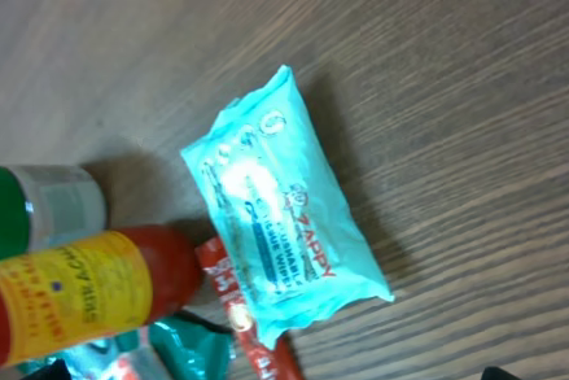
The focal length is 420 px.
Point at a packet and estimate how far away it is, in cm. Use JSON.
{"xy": [307, 270], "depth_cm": 19.2}
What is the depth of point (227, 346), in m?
0.27
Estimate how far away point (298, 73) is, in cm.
22.2
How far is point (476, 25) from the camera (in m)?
0.18
